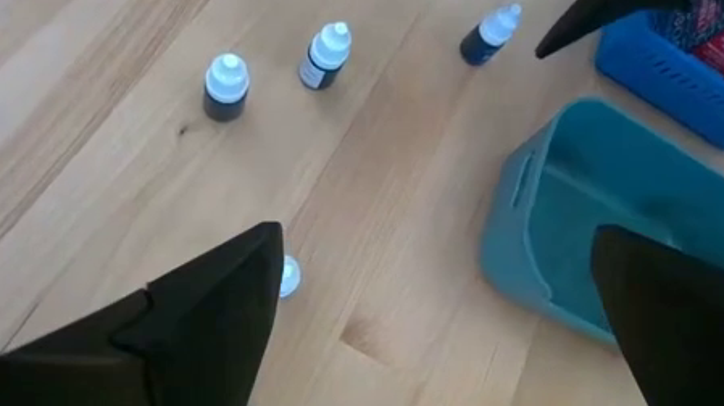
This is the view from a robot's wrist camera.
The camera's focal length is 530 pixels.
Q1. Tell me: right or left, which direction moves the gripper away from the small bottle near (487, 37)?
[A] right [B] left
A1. B

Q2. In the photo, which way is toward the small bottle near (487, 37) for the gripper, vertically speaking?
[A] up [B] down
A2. A

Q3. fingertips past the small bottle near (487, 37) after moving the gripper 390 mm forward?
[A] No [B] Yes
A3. B

